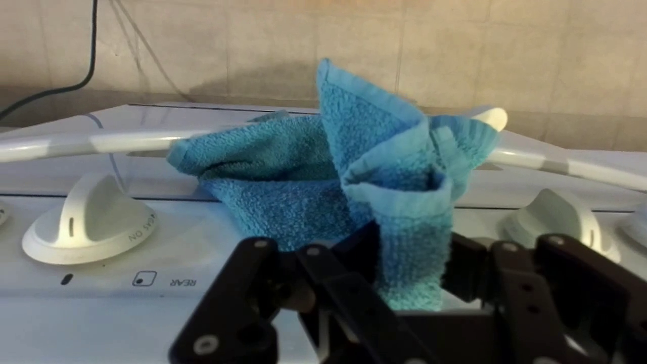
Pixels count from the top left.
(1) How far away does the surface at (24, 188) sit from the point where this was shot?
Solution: 252 millimetres
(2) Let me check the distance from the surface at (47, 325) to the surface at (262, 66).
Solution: 948 millimetres
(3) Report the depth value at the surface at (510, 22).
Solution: 996 millimetres
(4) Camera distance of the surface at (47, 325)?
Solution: 146 millimetres
